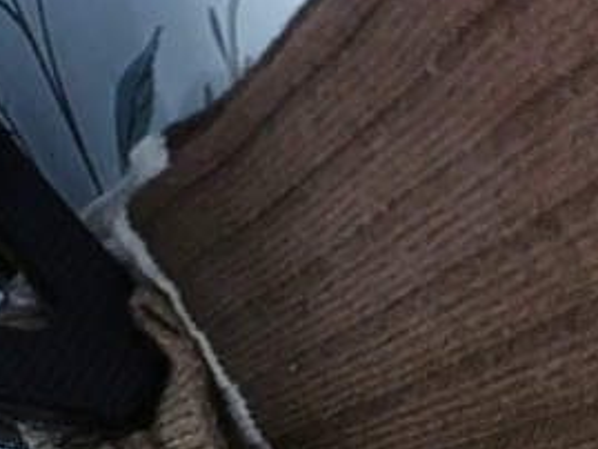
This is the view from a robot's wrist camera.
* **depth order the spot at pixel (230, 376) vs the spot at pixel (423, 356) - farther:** the spot at pixel (230, 376)
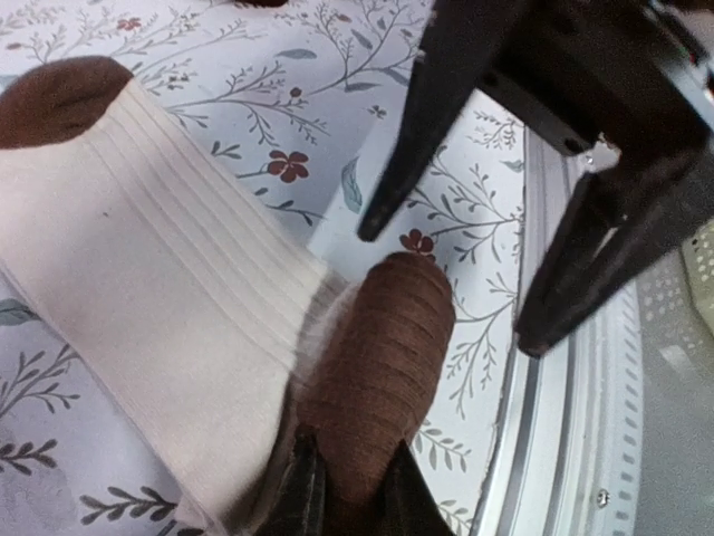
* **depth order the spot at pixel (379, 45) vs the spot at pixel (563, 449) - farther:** the spot at pixel (379, 45)
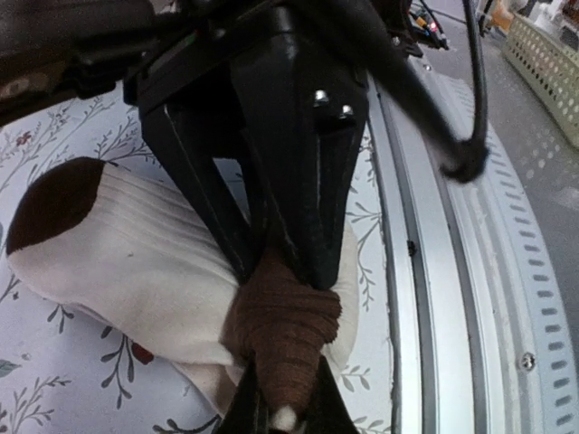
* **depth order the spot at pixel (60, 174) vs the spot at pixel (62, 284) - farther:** the spot at pixel (60, 174)
